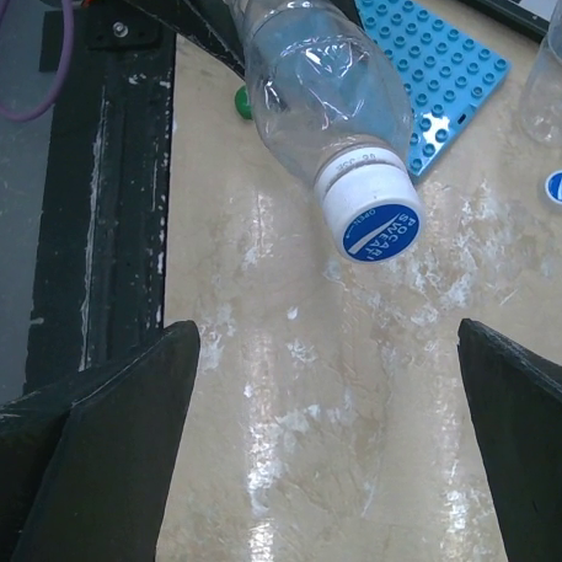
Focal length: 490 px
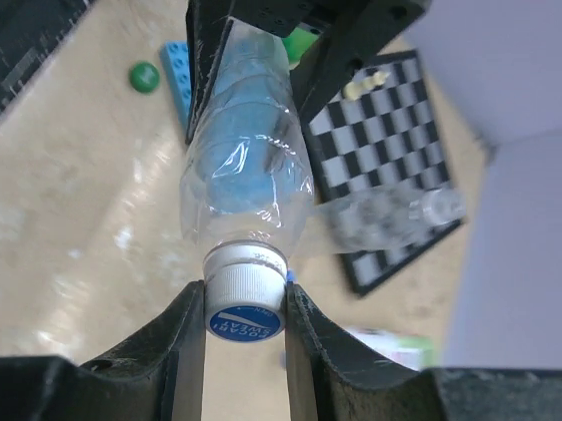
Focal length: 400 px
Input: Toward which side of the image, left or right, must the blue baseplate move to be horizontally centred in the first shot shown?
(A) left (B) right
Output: A
